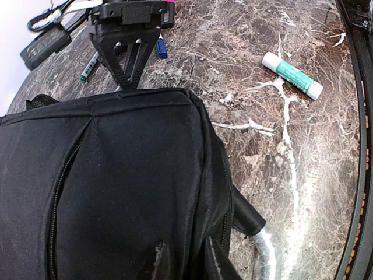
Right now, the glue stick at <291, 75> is 212 mm from the gripper tips.
